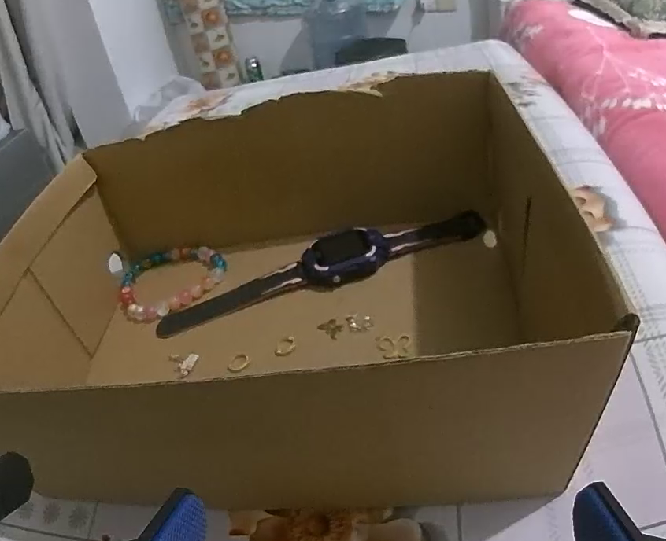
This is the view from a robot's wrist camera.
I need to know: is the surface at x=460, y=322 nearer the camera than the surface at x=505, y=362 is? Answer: No.
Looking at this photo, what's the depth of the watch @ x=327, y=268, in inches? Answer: 12.0 inches.
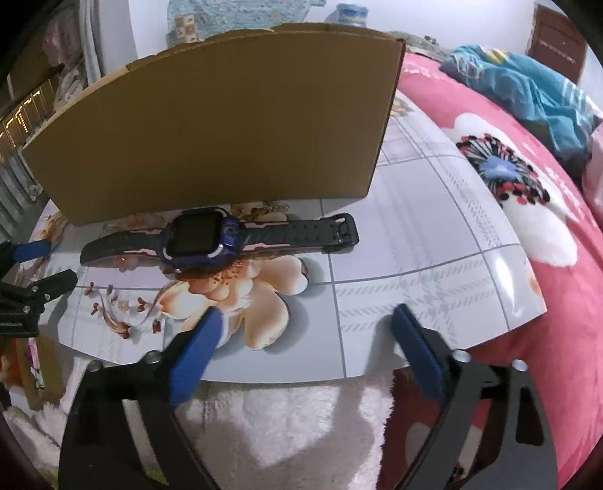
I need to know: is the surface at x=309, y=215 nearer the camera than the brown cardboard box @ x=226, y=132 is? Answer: No.
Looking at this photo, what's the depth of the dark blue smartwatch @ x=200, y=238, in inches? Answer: 5.1 inches.
